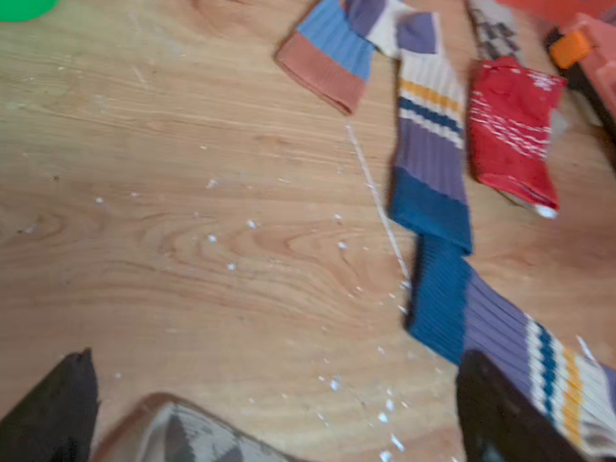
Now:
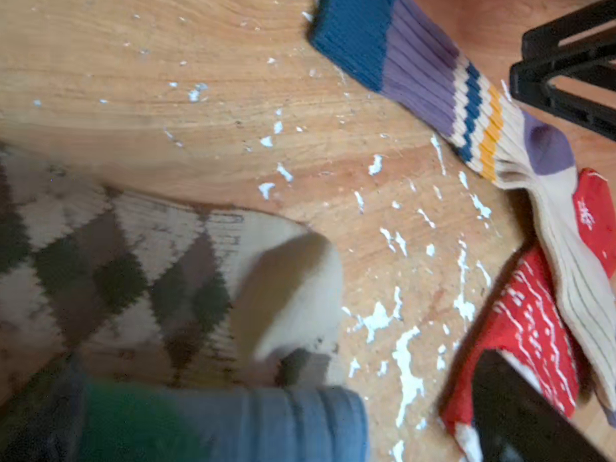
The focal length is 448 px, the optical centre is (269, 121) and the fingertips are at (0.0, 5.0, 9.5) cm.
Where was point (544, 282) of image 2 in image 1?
out of view
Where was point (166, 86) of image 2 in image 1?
[317, 379]
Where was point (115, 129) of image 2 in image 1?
[290, 415]
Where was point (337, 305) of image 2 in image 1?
out of view
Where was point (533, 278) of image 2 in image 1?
out of view
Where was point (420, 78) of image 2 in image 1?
[496, 350]
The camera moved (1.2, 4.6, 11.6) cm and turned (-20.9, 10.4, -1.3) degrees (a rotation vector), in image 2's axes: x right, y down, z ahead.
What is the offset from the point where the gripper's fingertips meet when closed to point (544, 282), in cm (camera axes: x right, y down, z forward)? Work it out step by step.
Same point in image 1: out of view, so can't triangulate
Estimated depth: about 25.4 cm
Right of the camera: about 15.6 cm
Down from the camera: about 8.6 cm
Offset = (right, down, depth) - fingertips = (15.6, 8.6, 25.4) - (0.0, 5.0, 9.5) = (15.6, 3.6, 15.9) cm
Between the fingers? no
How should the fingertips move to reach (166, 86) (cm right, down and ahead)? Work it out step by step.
Same point in image 1: (317, 379)
Lens distortion: small, but non-square pixels can throw off triangulation
Estimated depth: about 14.7 cm
Right of the camera = (x - centre x) * depth / focal length = (166 - 269) * 14.7 / 448 = -3.4 cm
Down from the camera = (y - centre y) * depth / focal length = (86 - 121) * 14.7 / 448 = -1.1 cm
Offset = (right, down, depth) - fingertips = (-3.4, -1.1, 14.7) - (0.0, 5.0, 9.5) = (-3.4, -6.1, 5.2) cm
Between the fingers? no
